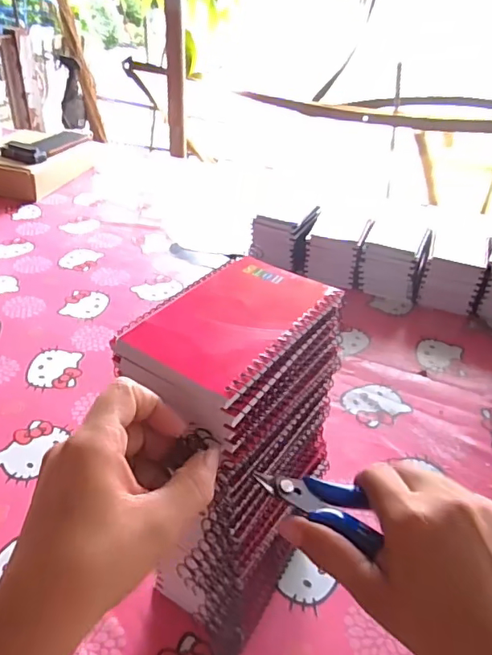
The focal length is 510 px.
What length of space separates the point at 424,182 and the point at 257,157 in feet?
2.184

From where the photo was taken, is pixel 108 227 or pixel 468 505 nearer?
pixel 468 505

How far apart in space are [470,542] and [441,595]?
2.8 cm

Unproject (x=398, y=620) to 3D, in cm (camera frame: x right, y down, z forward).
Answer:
(7.2, 13.8, 24.5)

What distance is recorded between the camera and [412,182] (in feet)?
6.114

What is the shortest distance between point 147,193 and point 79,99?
1024 millimetres

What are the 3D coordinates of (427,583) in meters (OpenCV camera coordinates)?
(0.084, 0.119, 0.241)

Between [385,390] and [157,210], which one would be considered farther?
[157,210]

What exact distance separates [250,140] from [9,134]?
0.963 meters

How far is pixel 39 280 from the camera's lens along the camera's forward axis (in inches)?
34.72

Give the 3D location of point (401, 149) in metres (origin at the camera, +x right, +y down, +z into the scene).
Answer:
(0.548, -0.628, 1.823)

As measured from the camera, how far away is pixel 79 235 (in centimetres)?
103.3

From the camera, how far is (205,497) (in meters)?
0.245

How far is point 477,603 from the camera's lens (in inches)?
9.20

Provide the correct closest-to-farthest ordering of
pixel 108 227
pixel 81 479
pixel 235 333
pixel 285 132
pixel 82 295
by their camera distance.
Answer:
pixel 81 479 < pixel 235 333 < pixel 82 295 < pixel 108 227 < pixel 285 132

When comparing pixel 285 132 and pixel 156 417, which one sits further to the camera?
pixel 285 132

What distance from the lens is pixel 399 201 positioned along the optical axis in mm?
1901

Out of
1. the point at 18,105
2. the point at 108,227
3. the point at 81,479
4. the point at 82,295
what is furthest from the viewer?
the point at 18,105

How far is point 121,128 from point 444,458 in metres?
2.168

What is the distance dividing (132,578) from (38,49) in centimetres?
197.0

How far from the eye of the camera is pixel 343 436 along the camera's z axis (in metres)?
0.634

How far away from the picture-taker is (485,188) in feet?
5.875

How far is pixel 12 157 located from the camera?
3.873 feet
